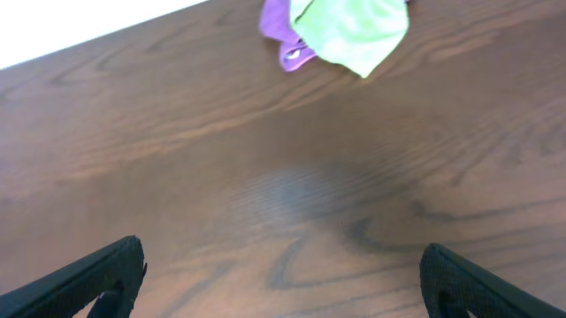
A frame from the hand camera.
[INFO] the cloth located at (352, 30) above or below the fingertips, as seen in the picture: Above
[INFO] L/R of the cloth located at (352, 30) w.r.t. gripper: Right
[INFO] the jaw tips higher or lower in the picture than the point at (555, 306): Higher
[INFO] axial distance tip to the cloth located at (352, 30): 392 millimetres
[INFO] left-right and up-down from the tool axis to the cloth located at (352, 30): Right 104 millimetres, up 67 millimetres
